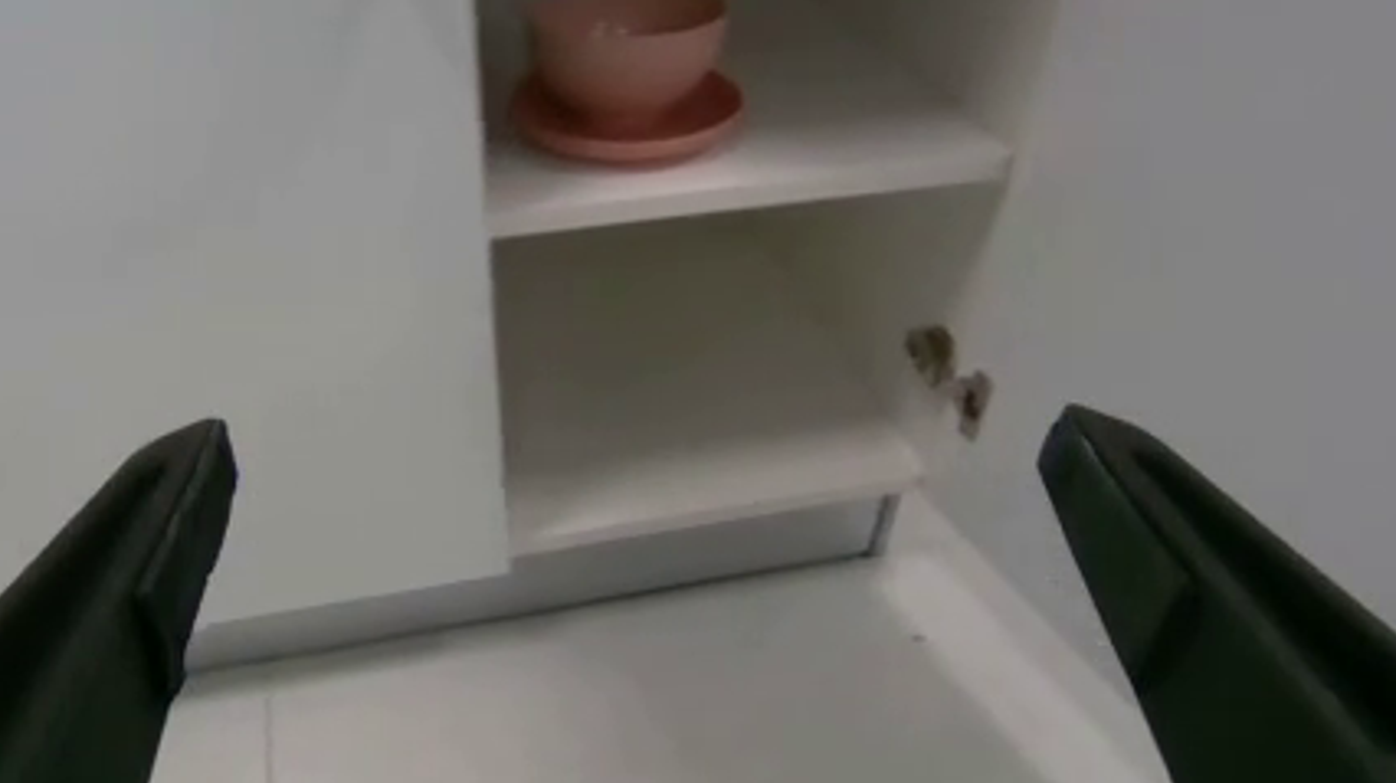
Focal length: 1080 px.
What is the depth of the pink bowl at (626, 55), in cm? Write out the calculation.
Actual span: about 11.9 cm
Edges: (535, 55), (716, 55)
Apparent span = 716 - 535 = 181 px
Depth = focal length * actual span / apparent span = 1080 * 11.9 / 181 = 71.0 cm
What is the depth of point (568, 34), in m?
0.695
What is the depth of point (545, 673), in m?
0.886
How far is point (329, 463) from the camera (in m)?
0.727
